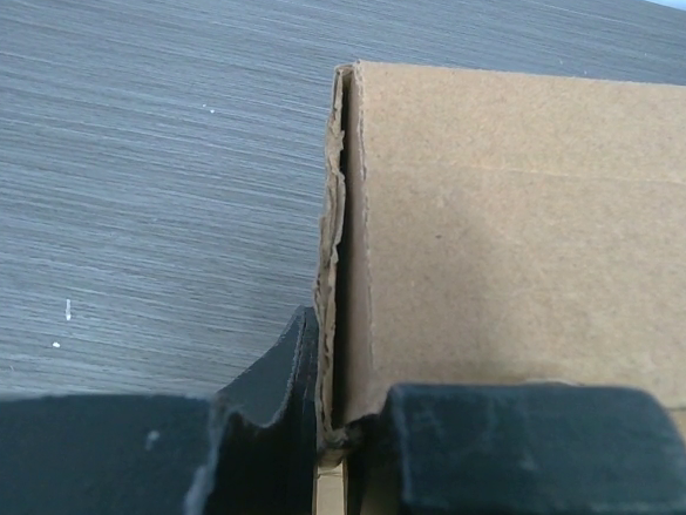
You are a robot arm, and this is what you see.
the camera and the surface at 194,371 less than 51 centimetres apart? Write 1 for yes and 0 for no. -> 1
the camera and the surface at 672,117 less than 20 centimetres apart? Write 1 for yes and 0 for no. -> 1
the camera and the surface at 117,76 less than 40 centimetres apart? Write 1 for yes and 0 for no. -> 1
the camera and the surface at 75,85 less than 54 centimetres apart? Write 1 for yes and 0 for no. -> 1
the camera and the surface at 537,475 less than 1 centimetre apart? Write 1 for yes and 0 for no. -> 0
